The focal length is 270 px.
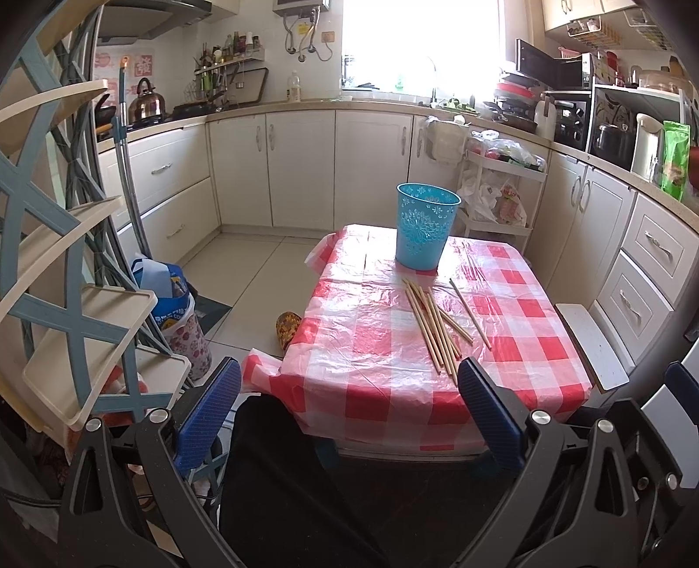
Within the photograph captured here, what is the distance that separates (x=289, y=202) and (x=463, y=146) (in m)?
0.945

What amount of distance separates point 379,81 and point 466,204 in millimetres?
1086

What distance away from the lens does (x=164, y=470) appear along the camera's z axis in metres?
0.043

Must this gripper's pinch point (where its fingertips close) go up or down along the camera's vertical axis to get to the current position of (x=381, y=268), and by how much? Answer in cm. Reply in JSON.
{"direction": "up", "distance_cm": 6.9}

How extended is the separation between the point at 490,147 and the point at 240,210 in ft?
4.506

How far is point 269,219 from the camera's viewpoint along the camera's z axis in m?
1.502

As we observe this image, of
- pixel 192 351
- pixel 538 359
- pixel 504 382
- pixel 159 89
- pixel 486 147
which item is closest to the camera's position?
pixel 504 382

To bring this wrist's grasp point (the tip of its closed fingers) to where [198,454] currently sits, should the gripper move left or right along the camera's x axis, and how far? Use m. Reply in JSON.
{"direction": "left", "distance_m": 0.050}

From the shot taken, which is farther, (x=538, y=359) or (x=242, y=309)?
(x=242, y=309)

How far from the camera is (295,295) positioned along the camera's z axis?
1.153 m

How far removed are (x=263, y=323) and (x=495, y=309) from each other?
82.8 centimetres

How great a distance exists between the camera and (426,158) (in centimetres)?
116.2

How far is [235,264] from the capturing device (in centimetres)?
132.1

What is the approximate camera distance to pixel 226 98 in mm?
1370

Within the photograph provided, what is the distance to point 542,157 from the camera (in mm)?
997

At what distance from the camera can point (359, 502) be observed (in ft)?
1.684

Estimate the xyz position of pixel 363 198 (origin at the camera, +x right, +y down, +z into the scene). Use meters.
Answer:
(0.080, -0.445, 1.348)

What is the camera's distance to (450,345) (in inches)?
15.05

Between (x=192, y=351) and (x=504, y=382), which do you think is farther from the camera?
(x=192, y=351)

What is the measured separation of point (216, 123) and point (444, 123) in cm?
117.5

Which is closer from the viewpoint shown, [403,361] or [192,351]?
[403,361]

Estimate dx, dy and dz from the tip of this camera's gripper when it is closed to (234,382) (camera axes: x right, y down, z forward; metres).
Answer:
(-0.050, 0.008, -0.025)

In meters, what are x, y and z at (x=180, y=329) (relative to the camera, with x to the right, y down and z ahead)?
(-0.470, 0.126, 0.646)

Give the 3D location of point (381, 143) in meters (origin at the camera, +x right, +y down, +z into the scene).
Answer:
(0.160, -0.675, 1.161)

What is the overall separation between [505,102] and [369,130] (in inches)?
34.28

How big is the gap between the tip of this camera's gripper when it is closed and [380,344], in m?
0.268

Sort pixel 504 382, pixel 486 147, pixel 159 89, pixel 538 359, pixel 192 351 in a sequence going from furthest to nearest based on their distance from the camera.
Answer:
pixel 159 89 → pixel 486 147 → pixel 192 351 → pixel 538 359 → pixel 504 382
